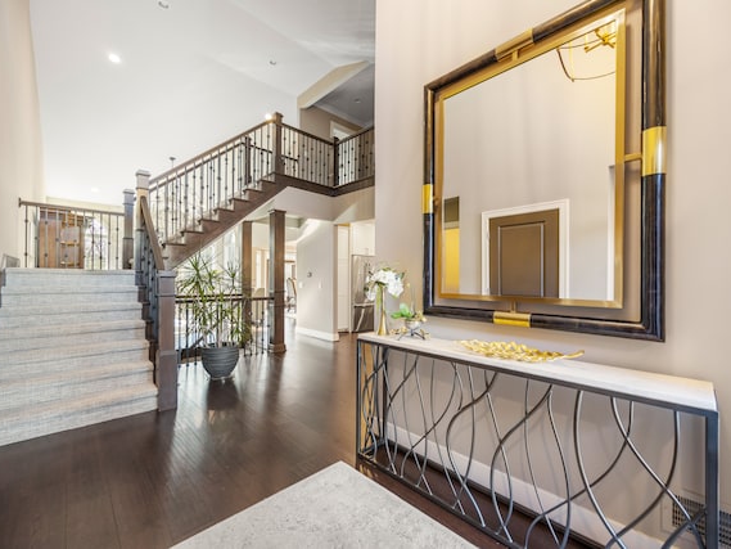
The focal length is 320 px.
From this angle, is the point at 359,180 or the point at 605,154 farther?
the point at 359,180

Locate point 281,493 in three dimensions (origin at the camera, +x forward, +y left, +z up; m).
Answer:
(1.64, 0.44, -1.13)

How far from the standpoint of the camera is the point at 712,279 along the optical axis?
123 centimetres

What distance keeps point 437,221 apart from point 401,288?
1.67 feet

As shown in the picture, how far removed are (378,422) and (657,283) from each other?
189 cm

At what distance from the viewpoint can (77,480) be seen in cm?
192

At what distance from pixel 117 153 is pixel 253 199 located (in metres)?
5.48

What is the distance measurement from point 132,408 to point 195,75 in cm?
577

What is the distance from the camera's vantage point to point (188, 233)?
4610 millimetres

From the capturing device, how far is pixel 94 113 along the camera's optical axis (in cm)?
648

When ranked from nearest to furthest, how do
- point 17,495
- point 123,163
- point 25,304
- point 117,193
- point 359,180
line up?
point 17,495, point 25,304, point 359,180, point 123,163, point 117,193

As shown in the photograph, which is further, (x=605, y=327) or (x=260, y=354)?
(x=260, y=354)

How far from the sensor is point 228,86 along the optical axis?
6231 mm

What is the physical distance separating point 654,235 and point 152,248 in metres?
3.97

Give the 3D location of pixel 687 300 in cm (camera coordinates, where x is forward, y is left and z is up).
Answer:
(128, -126, -10)

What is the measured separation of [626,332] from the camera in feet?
4.51

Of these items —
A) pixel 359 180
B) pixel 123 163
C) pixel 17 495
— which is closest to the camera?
pixel 17 495

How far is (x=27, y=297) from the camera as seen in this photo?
3.18 metres

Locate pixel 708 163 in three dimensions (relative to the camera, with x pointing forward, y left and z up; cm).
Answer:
(124, -129, 42)

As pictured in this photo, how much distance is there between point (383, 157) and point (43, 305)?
374 centimetres

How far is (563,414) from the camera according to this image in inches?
62.1

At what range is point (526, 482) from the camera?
1694 millimetres

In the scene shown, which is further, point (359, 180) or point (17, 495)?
point (359, 180)
